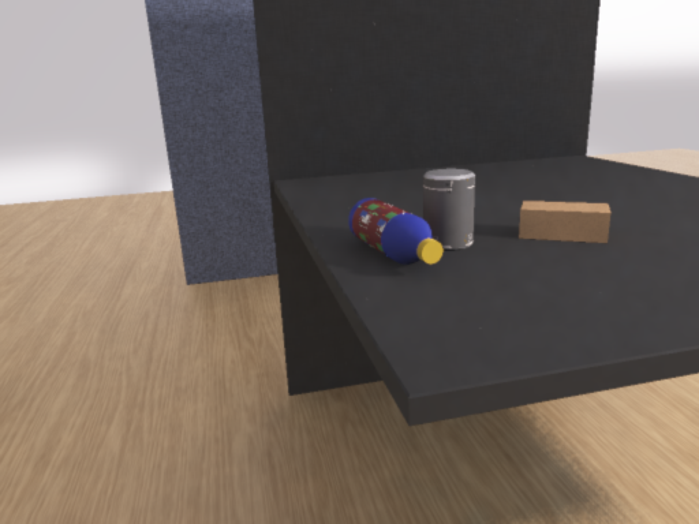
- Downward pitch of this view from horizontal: 18 degrees
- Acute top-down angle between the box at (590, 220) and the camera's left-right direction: 21 degrees
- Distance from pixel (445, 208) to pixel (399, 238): 105 mm
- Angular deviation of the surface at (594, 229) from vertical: 0 degrees
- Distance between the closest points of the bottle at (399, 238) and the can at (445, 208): 23 mm
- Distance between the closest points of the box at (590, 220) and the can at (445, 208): 76 mm
